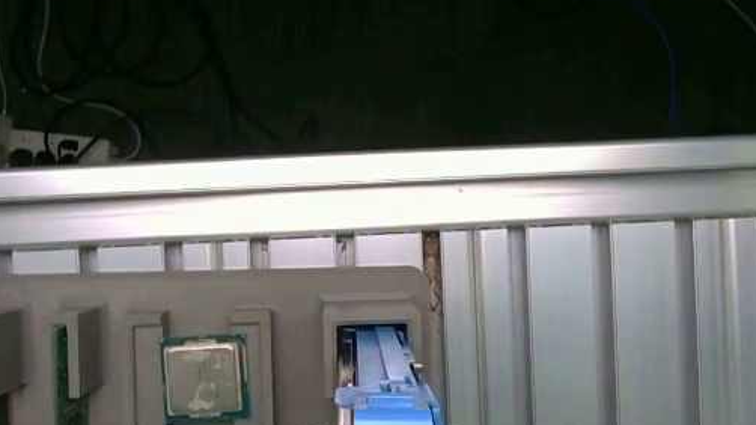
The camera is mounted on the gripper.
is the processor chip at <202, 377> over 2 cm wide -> Yes
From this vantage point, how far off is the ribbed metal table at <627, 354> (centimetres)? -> 28.0 cm
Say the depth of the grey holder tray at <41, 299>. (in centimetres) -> 26.6 cm
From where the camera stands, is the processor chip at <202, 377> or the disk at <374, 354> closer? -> The disk
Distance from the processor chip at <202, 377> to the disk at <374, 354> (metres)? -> 0.097 m
